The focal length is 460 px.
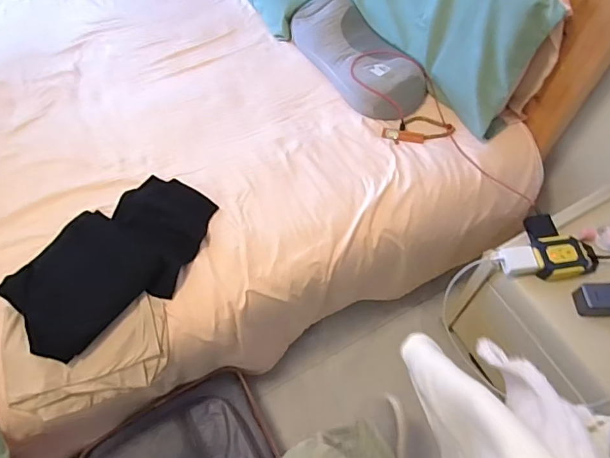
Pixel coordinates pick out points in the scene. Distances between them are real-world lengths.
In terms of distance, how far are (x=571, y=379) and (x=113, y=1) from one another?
1748 mm

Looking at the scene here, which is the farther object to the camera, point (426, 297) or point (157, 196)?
point (426, 297)

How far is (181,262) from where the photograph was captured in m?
1.039

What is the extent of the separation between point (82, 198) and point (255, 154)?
0.441 m

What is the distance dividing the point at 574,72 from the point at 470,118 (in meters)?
0.248

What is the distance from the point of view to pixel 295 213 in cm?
109.6

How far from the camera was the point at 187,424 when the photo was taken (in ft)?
3.897

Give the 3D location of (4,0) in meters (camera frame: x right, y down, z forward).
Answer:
(-1.029, -0.784, 1.557)

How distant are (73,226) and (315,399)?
81.9 centimetres

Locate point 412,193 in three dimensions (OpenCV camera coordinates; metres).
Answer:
(0.264, -0.088, 1.110)

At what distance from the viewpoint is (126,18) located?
4.891 feet

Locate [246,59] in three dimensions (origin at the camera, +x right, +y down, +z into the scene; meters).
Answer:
(-0.178, -0.523, 1.389)

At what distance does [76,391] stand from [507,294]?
0.941 meters

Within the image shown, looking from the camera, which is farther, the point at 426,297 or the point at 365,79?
the point at 426,297

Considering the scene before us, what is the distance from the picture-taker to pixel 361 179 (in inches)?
44.44

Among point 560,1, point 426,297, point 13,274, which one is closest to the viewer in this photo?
point 560,1

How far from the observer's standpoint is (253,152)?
1190 millimetres

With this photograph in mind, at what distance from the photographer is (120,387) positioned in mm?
972

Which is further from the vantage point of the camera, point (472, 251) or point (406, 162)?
point (472, 251)

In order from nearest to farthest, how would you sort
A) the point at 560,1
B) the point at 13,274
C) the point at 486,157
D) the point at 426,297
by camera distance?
the point at 560,1 → the point at 13,274 → the point at 486,157 → the point at 426,297

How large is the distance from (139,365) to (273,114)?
0.712 m

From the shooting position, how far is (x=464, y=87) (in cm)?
112.7

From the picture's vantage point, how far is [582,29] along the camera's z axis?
0.926m
